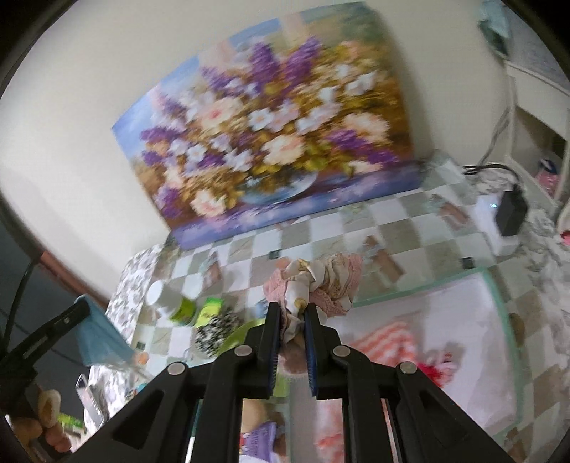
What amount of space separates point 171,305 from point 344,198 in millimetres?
382

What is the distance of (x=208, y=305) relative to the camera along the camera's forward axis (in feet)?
1.217

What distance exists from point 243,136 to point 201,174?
123 mm

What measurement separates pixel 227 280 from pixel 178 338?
0.532 ft

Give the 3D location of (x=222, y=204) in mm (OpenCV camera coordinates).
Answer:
(-145, -101, 455)

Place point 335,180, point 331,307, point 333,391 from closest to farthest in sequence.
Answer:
1. point 333,391
2. point 331,307
3. point 335,180

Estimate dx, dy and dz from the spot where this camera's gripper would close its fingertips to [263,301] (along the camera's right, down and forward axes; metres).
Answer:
(-0.044, 0.048, 0.232)

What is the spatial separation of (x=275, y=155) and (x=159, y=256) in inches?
16.41

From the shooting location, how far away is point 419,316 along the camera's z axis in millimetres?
245

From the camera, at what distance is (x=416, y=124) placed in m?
0.368

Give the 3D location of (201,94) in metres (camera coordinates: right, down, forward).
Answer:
(-0.162, -0.290, 0.306)

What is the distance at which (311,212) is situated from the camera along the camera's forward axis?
446 millimetres

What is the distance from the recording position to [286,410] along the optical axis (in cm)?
23.7

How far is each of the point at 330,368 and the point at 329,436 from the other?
0.195m

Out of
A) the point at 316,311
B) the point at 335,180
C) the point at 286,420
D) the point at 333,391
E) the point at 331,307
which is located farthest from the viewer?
the point at 335,180

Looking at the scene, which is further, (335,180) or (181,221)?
(181,221)

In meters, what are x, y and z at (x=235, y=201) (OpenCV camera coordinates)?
(-0.112, -0.105, 0.446)

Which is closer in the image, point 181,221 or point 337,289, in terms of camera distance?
point 337,289

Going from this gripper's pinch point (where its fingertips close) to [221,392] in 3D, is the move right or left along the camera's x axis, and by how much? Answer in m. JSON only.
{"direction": "left", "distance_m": 0.022}

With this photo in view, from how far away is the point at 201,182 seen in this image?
1.391 feet

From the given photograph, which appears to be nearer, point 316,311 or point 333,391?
point 333,391

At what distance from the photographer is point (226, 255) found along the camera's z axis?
472mm

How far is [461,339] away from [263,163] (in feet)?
1.423

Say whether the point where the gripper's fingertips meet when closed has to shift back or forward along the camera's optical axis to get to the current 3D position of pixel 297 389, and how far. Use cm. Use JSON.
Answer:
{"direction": "forward", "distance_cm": 12.0}

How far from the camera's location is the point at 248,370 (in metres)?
0.072

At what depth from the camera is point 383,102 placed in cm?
29.0

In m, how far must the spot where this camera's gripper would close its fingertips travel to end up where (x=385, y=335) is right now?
0.165
